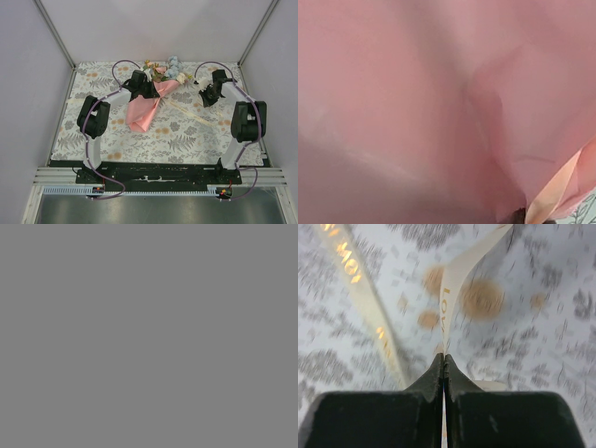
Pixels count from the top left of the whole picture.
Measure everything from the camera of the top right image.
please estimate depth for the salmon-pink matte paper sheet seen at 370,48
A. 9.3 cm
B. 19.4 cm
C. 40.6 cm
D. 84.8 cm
B
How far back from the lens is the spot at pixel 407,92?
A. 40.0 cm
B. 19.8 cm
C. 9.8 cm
B
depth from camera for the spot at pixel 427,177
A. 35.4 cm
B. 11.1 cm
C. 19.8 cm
C
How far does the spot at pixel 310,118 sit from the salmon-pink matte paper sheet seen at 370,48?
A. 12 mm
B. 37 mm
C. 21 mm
B
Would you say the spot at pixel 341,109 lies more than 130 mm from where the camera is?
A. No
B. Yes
B
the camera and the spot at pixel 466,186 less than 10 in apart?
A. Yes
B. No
A
